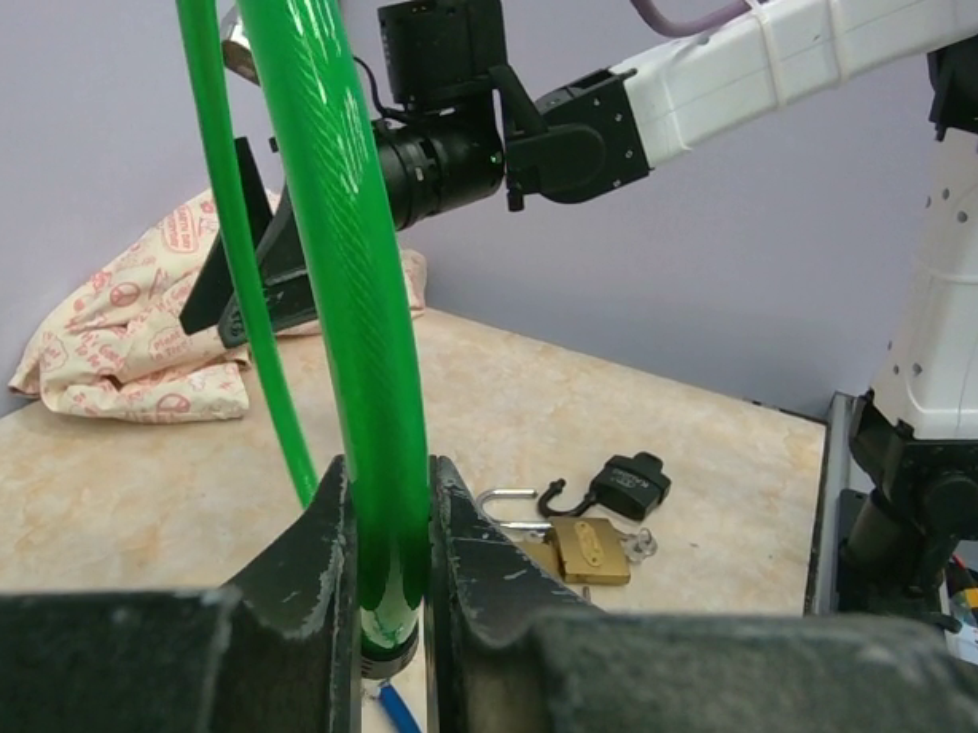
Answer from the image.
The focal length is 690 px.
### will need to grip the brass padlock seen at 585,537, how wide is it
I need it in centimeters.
roughly 5.3 cm

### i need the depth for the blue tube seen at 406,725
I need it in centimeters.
roughly 40.6 cm

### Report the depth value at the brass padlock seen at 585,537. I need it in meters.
roughly 0.547 m

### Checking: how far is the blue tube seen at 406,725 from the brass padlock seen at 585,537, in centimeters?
roughly 21.6 cm

